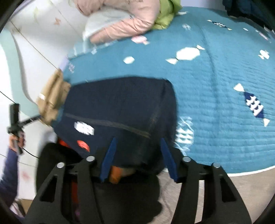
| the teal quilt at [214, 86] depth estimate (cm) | 22.8 |
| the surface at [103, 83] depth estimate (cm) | 31.2 |
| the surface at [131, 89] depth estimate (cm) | 26.5 |
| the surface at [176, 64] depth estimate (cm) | 30.4 |
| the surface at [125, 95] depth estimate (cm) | 26.3 |
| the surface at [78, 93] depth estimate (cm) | 34.8 |
